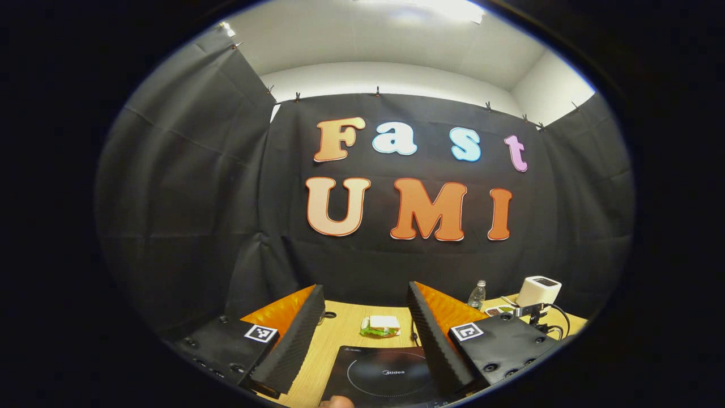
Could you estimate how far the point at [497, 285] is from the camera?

~69.6 centimeters.

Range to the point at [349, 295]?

~82.3 centimeters.

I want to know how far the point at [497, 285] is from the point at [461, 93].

~151.5 centimeters.

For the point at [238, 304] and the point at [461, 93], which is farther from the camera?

The point at [461, 93].

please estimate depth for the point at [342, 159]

~88.7 centimeters.

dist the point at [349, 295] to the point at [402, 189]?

~65.8 centimeters.

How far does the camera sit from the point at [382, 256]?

~81.5 centimeters.

